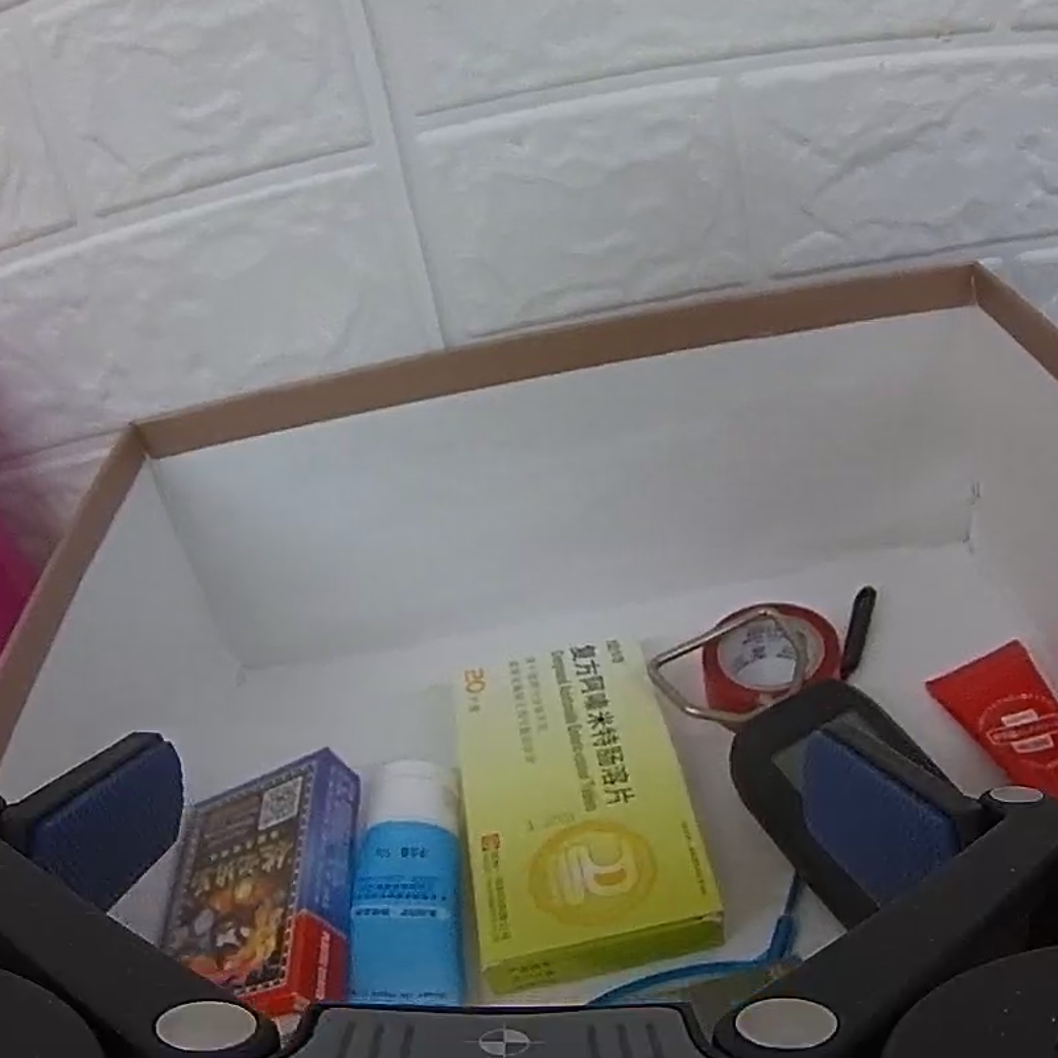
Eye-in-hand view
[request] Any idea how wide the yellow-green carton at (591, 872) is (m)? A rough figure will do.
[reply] It measures about 0.06 m.
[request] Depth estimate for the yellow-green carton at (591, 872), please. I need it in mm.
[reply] Somewhere near 256 mm.
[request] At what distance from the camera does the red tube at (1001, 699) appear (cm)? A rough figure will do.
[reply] About 28 cm from the camera.
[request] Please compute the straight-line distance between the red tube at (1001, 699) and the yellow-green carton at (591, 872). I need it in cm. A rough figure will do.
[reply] Roughly 14 cm in a straight line.
